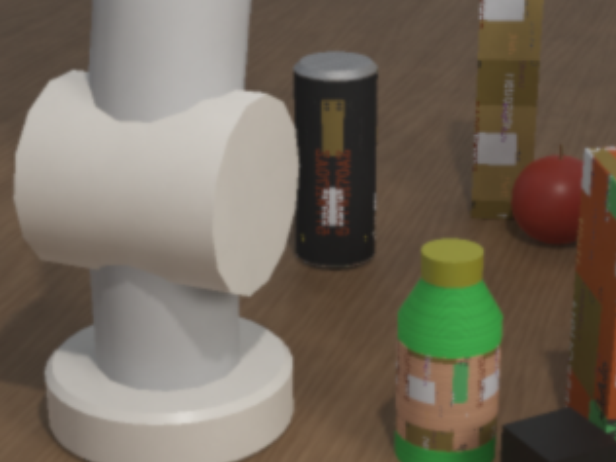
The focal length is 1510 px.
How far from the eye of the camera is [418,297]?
73.2 cm

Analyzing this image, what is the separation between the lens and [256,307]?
938 mm

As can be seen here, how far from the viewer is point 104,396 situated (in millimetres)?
756

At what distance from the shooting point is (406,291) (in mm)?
959

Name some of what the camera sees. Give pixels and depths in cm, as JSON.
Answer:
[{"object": "can", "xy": [336, 160], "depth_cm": 95.8}]

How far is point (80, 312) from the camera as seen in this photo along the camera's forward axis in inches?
36.68

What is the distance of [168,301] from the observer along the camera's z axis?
0.74 m

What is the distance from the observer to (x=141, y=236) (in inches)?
28.23
